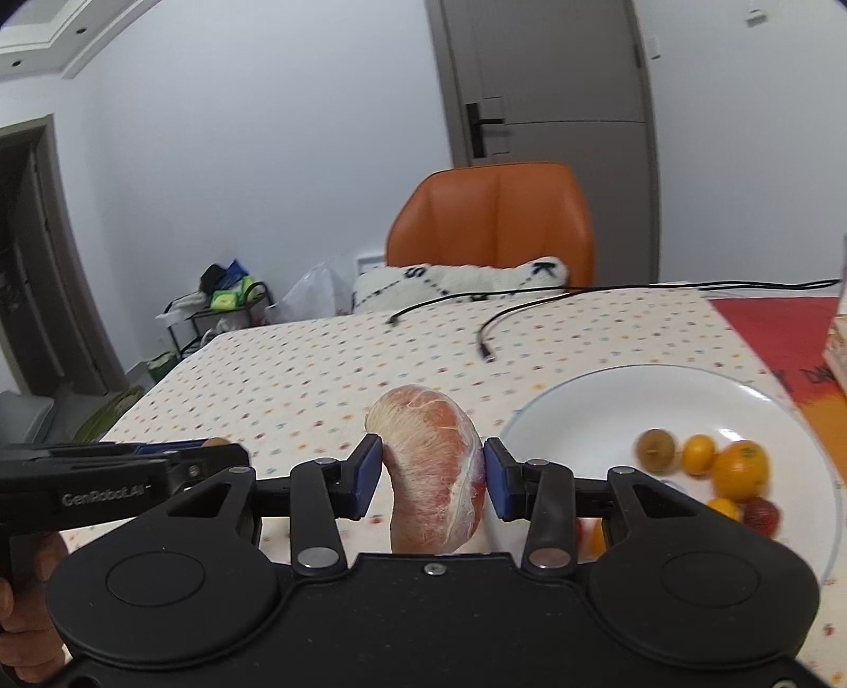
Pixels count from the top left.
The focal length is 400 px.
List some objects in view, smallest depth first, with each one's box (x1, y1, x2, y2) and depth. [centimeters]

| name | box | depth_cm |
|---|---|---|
| orange fruit | [707, 497, 742, 521] | 15.1 |
| orange fruit | [711, 440, 769, 502] | 15.9 |
| orange fruit | [681, 434, 716, 476] | 19.0 |
| brown round fruit | [635, 429, 677, 473] | 20.2 |
| large white plate | [484, 365, 841, 581] | 24.4 |
| orange leather chair | [386, 162, 594, 287] | 81.5 |
| white patterned cushion | [353, 257, 568, 313] | 83.2 |
| gray door | [440, 0, 658, 285] | 127.8 |
| white plastic bag | [266, 262, 350, 324] | 159.7 |
| small black side table | [164, 282, 273, 360] | 185.4 |

